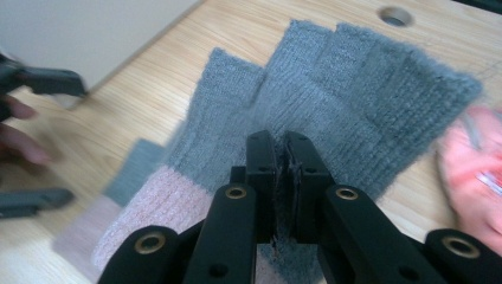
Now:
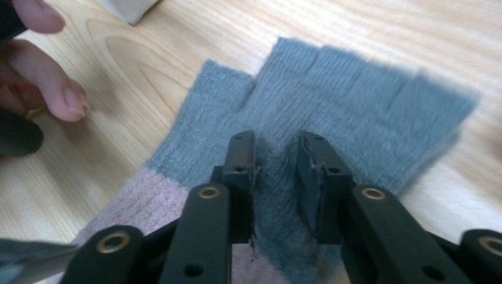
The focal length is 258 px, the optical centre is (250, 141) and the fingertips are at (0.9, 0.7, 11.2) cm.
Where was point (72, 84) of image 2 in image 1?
[39, 146]
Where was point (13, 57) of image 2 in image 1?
[1, 134]
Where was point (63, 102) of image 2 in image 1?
[37, 153]
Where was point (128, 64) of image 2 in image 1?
[65, 135]
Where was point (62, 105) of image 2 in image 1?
[36, 155]
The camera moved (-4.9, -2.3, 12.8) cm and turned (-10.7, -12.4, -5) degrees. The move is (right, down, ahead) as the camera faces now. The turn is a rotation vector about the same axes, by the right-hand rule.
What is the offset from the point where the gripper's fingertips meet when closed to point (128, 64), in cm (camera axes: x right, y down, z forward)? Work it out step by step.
In image 1: (65, 135)
Lens distortion: small
Without the rotation = (65, 135) rotated by (10.7, 12.4, 5) degrees = (139, 77)
Shift in y = 77 - 64 = 13 px
Pixels from centre = 77 - 141 = -64 px
Depth = (focal length * move down - pixels from centre * move ahead) / shift = (258 * (-2.3) - (-64) * 12.8) / 13 = (-593.4 - (-819.2)) / 13 = 225.8 / 13 = 17.4 cm
Right of the camera = (x - centre x) * depth / focal length = (128 - 250) * 17.4 / 258 = -8.2 cm
Down from the camera = (y - centre y) * depth / focal length = (64 - 141) * 17.4 / 258 = -5.2 cm
From the fingertips = (right, down, depth) - fingertips = (-8.2, -5.2, 17.4) - (0.9, 0.7, 11.2) = (-9.1, -5.9, 6.2) cm
Between the fingers? no
